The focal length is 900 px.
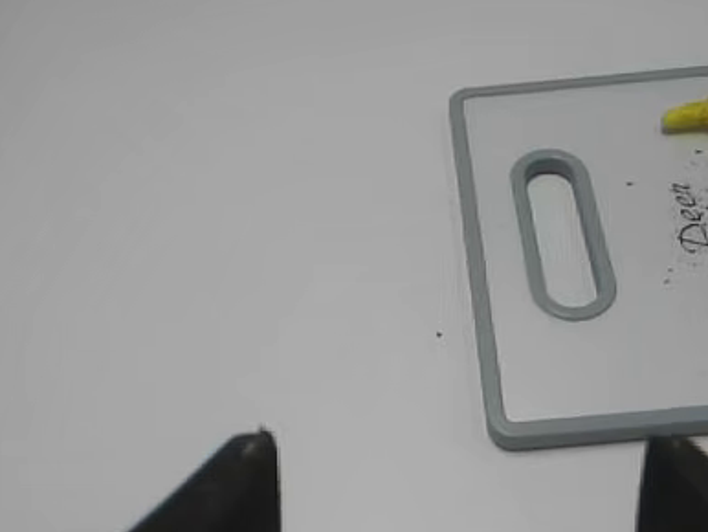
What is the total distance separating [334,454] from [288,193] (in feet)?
0.515

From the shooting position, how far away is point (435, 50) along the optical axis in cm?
54.4

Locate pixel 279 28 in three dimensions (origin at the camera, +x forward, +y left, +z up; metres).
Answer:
(0.575, 0.046, 0.150)

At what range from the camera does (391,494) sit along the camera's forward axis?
14.48 inches

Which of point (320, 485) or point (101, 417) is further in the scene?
point (101, 417)

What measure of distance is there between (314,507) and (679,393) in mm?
160

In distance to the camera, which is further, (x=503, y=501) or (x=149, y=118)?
(x=149, y=118)

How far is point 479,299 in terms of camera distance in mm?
419

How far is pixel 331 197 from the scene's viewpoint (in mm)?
477

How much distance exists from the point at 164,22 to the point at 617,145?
0.990 feet

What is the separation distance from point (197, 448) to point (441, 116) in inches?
9.05

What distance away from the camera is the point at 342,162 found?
19.41 inches

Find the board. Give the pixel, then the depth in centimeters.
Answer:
(582, 421), 37.1 centimeters

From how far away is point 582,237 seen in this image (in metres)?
0.437

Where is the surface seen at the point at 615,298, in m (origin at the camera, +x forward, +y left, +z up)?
(0.409, -0.121, -0.015)

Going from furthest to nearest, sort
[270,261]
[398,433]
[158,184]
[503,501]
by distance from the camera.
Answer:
[158,184] > [270,261] > [398,433] > [503,501]

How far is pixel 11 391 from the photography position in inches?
16.70

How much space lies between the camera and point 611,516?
349mm
